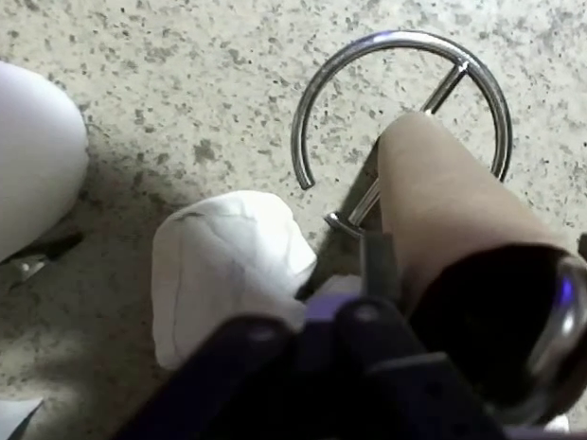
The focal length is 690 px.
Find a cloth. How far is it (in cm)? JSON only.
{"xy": [235, 259], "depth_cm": 41.2}
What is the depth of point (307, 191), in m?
0.432
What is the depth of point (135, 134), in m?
0.422
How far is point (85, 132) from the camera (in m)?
0.420
